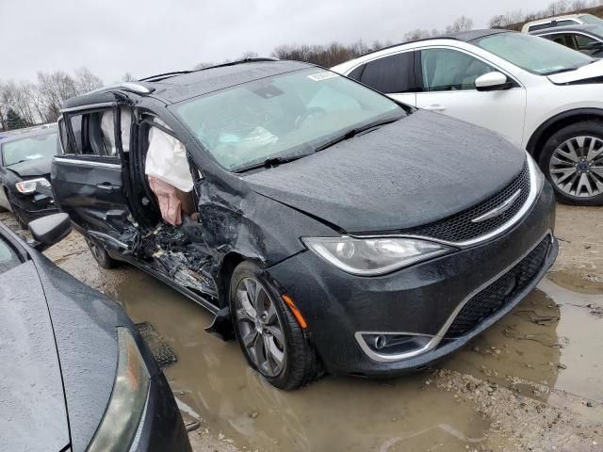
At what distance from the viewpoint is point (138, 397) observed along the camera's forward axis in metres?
1.70

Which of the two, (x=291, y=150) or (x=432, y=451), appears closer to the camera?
(x=432, y=451)

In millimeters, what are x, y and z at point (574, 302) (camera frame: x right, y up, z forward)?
(1702, -479, 3156)

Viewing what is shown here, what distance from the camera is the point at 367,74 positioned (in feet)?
19.1

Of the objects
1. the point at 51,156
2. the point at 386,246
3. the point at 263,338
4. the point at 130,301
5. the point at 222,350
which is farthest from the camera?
the point at 51,156

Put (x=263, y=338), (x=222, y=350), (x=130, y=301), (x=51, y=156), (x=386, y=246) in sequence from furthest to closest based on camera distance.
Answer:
(x=51, y=156), (x=130, y=301), (x=222, y=350), (x=263, y=338), (x=386, y=246)

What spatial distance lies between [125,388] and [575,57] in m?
5.40

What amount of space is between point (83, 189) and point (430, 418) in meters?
3.60

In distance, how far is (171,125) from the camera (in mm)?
3289

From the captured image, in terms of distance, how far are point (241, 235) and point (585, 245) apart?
2.76 m

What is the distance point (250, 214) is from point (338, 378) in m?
1.07

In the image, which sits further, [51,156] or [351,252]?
[51,156]

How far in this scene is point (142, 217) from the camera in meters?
4.12

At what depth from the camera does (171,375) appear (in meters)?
3.35

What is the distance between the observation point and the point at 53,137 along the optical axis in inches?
378

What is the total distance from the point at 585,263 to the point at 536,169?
3.27 ft

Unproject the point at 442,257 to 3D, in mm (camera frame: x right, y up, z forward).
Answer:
(636, -142, 2283)

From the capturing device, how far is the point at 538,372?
2.62 meters

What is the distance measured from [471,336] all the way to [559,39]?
9.46 meters

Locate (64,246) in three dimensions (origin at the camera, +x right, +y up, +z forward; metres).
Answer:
(-3.36, -0.29, 7.17)

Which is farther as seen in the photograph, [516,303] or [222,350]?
[222,350]

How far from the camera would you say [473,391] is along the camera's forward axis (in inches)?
101

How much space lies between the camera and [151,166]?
377cm
